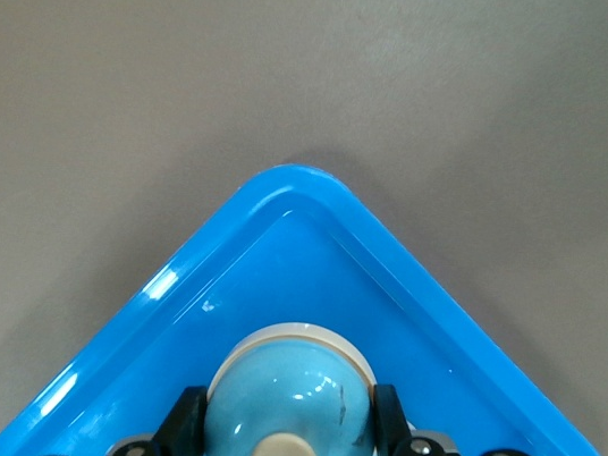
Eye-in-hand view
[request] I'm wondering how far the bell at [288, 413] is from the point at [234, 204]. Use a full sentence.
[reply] The distance separating the point at [234, 204] and the bell at [288, 413] is roughly 4.6 inches.
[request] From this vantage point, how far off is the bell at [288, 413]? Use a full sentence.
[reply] Measured from the camera, the bell at [288, 413] is 4.9 inches away.
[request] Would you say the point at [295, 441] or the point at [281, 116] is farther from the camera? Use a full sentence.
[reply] Of the two, the point at [295, 441] and the point at [281, 116], the farther is the point at [281, 116].
